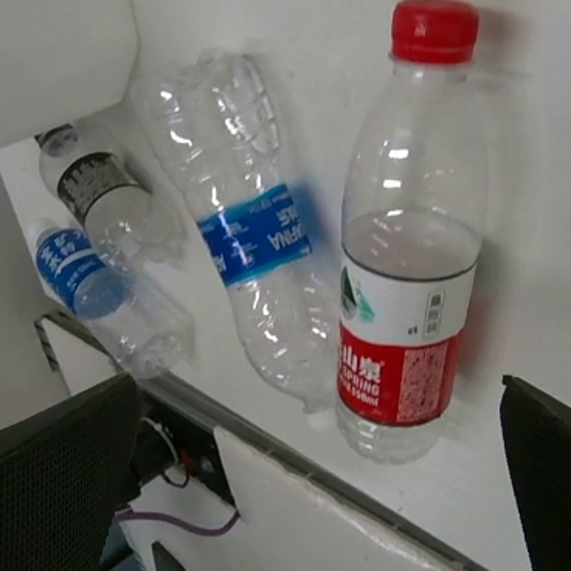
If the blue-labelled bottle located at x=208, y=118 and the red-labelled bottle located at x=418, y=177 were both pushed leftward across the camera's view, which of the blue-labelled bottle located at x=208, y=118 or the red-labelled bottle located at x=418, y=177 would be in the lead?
the blue-labelled bottle
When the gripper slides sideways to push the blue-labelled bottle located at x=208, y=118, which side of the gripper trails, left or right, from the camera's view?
right
